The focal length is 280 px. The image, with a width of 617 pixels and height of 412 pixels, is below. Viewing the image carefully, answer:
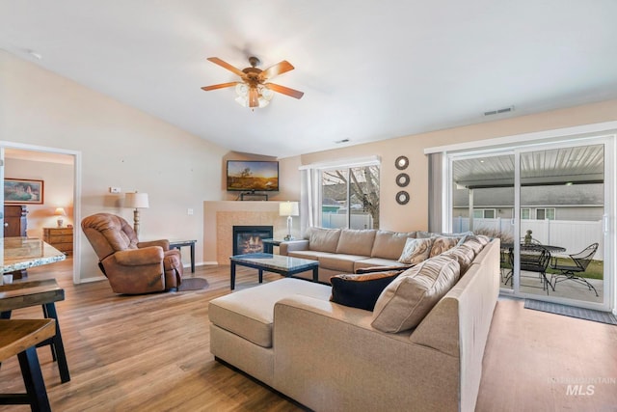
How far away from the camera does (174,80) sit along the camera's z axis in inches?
147

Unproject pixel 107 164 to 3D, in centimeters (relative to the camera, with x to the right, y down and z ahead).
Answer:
(-324, -67, 451)

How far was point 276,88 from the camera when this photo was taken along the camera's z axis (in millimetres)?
2918

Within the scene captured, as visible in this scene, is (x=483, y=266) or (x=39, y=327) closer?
(x=39, y=327)

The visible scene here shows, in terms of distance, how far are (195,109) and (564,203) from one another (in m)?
5.33

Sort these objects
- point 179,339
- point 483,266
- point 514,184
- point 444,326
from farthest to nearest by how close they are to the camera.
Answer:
point 514,184 > point 179,339 > point 483,266 > point 444,326

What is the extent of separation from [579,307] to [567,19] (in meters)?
3.09

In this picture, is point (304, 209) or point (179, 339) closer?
point (179, 339)

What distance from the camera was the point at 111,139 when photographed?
14.9ft

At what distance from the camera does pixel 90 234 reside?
11.9ft

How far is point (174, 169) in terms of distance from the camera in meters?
5.30

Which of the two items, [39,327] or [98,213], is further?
[98,213]

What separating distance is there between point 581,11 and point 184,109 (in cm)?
470

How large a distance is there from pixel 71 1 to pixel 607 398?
5.19 meters

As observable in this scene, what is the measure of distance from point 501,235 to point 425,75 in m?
2.48

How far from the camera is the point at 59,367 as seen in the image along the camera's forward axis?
5.96 feet

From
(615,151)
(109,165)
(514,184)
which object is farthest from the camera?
(109,165)

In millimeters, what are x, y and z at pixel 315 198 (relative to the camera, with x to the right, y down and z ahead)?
(150, -160, 5797)

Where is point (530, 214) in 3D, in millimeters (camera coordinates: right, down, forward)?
(2914, 114, 3668)

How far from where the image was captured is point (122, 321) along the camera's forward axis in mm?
2785

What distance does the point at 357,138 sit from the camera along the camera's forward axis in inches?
189

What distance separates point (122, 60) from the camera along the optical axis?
346cm

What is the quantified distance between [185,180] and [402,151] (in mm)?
4045
